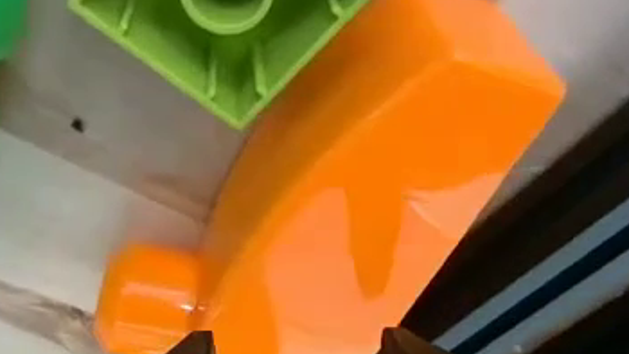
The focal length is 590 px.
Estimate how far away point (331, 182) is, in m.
0.096
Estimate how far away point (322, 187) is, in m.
0.097
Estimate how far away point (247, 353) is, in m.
0.128
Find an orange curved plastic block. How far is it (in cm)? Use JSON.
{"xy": [390, 139], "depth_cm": 9.0}
